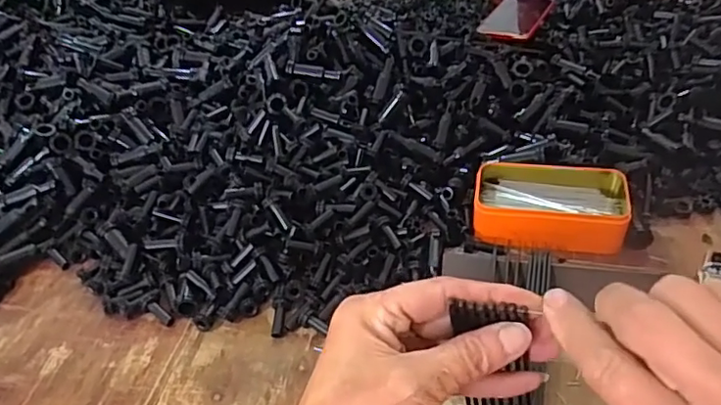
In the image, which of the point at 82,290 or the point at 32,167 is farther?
the point at 32,167

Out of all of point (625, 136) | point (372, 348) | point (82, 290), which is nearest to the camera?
point (372, 348)

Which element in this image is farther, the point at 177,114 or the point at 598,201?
the point at 177,114

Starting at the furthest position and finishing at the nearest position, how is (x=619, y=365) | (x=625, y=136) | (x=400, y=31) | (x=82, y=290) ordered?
(x=400, y=31) → (x=625, y=136) → (x=82, y=290) → (x=619, y=365)

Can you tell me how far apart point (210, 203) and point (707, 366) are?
486 mm

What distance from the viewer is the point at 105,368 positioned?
512 mm

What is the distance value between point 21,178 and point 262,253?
32.6cm

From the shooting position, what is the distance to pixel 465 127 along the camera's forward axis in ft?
2.135

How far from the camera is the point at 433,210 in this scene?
1.974 feet

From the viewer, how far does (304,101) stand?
672mm

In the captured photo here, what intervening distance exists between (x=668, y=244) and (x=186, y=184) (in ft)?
1.573

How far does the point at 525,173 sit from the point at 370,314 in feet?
1.254

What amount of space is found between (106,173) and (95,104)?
11.6cm

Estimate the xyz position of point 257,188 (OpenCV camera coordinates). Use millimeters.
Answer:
(-103, -14, 576)

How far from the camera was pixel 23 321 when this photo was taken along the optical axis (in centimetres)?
55.9

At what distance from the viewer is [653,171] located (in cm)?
59.6

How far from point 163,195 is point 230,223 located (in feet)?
0.302

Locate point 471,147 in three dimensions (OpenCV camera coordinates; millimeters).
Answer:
(125, -62, 651)

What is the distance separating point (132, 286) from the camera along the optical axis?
22.11 inches

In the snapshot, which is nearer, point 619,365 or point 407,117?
point 619,365

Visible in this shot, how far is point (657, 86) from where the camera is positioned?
69.4 centimetres

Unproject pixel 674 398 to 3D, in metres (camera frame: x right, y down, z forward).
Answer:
(0.112, 0.070, 0.205)

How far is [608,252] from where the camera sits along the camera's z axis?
0.548 m
